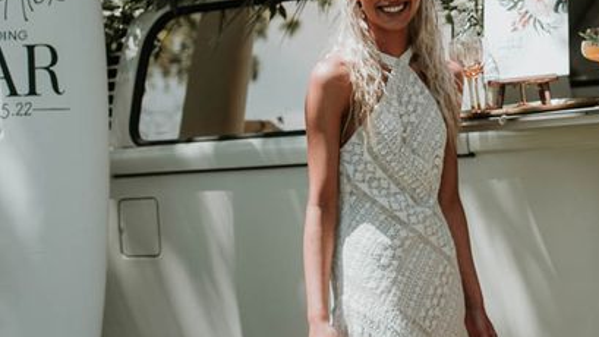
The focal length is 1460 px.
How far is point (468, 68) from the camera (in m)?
4.273
